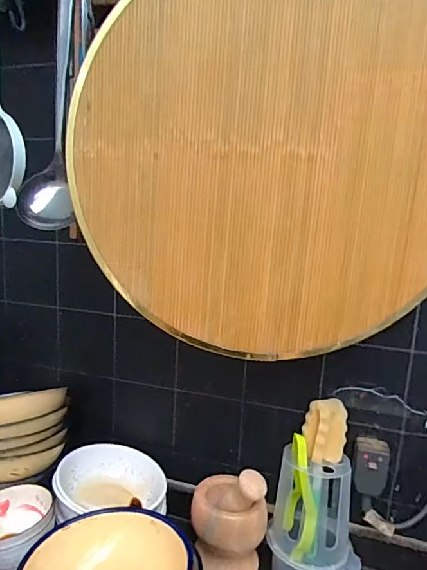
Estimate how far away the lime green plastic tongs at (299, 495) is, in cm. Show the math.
Endpoints: (303, 436), (292, 558)
Physical size ≈ 16.4 cm
Apparent size = √((303 − 292)² + (558 − 436)²) = 122 px
Focal length ≈ 440 px
Depth = focal length × physical size / apparent size = 440 × 16.4 / 122 = 59.1 cm
